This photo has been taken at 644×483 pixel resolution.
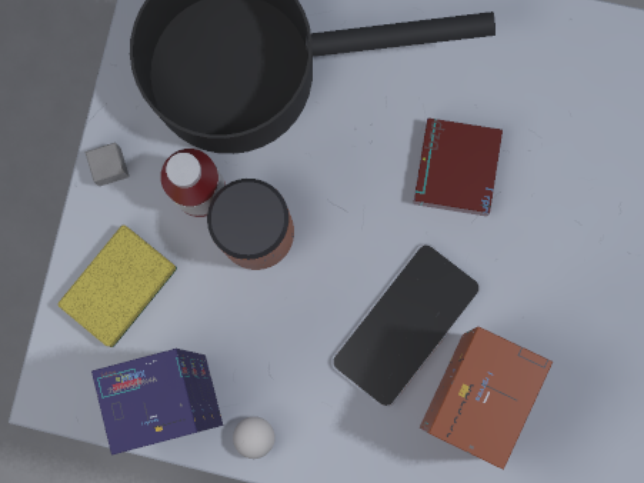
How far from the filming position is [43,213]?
6.585ft

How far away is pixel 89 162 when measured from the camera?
1260mm

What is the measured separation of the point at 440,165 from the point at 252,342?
24.9cm

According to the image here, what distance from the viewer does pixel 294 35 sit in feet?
4.256

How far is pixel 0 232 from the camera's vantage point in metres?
2.006

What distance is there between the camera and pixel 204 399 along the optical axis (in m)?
1.164

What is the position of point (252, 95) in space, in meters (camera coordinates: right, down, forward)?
(-0.069, -0.145, 1.292)

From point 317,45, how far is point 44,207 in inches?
36.22

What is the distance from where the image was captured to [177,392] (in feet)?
3.463

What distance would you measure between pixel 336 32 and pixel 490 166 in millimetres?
198

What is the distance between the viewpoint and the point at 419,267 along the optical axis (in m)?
1.264

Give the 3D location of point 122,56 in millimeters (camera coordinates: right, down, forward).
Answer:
(-201, -186, 1304)

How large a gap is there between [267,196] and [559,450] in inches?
14.57

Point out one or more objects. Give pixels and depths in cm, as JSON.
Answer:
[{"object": "sponge", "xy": [117, 286], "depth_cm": 125.1}, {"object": "box", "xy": [457, 166], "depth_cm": 125.5}]

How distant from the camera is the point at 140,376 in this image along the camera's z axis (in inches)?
41.64
